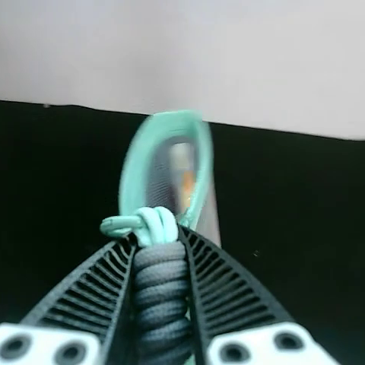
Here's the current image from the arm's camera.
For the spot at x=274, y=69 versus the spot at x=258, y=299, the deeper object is the spot at x=274, y=69.
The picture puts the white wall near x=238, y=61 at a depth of 40.2 cm.
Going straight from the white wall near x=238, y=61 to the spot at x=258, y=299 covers 35.8 cm.
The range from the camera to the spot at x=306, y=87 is 40.6 cm.
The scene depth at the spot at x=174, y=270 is 11.7 cm.
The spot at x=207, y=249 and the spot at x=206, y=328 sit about 4.0 cm from each other.
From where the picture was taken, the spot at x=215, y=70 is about 40.4 cm away.
